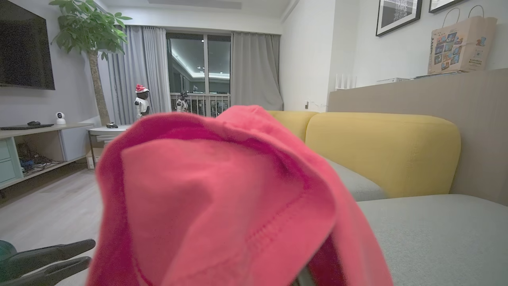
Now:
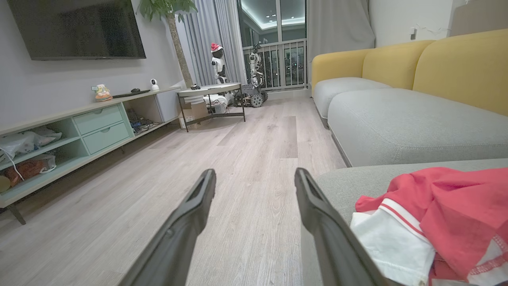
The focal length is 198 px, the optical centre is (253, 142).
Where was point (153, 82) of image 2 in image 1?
[59, 116]
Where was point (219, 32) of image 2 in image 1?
[146, 75]
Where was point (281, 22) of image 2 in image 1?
[209, 76]
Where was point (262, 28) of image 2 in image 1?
[192, 76]
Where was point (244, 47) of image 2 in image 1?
[172, 93]
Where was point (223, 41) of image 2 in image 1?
[150, 84]
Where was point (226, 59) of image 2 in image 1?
[152, 101]
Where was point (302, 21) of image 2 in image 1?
[228, 78]
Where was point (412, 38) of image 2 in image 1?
[306, 108]
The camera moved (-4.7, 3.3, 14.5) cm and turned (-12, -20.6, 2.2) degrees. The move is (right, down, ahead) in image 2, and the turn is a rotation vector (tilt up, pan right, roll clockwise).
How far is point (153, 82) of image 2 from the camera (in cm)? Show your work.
In image 1: (59, 116)
Lens distortion: too large to triangulate
Estimated depth ~ 244.0 cm
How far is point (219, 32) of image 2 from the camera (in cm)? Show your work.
In image 1: (146, 75)
Lens distortion: small
Corrected for the turn = (146, 75) rotated by (12, 20.6, -2.2) degrees = (218, 39)
Shift in y = 39 - 32 = 7 px, too small to triangulate
Estimated depth ~ 352.6 cm
